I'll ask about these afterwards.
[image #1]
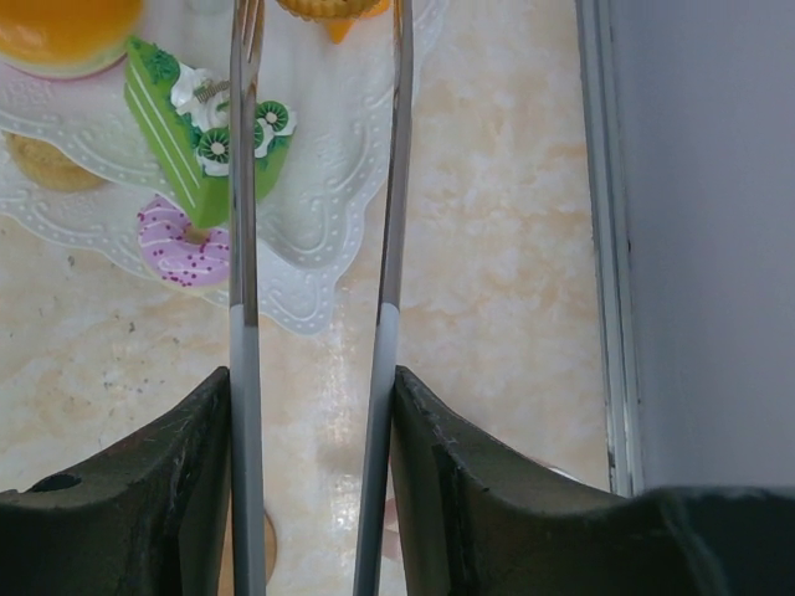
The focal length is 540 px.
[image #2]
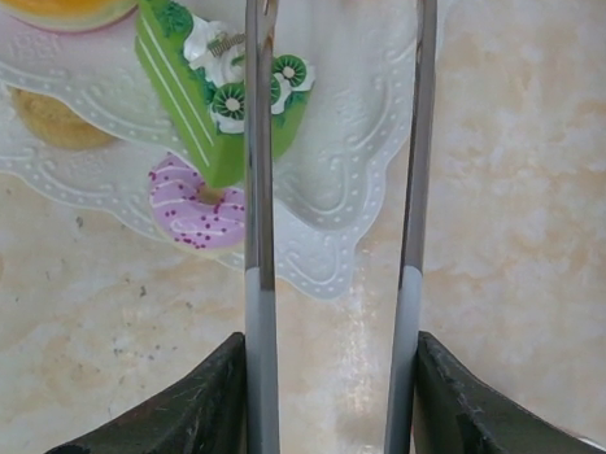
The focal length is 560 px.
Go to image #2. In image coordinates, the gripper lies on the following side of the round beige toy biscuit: right.
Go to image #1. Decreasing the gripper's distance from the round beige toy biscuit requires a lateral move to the left.
